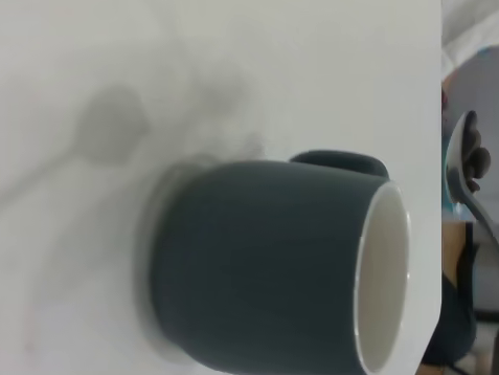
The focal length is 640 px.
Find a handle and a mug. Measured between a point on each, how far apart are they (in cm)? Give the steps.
Handle: pixel (321, 157), depth ~ 30.9 cm
Mug: pixel (279, 259), depth ~ 23.7 cm
Offset in the image plane ~ 4.8 cm
Depth offset = 30.9 - 23.7 = 7.2 cm
Straight-line distance = sqrt(offset in the image plane**2 + depth offset**2) = sqrt(4.8**2 + 7.2**2) = 8.7 cm
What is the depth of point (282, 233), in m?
0.239
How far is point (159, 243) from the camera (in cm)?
26.5
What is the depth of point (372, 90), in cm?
53.0
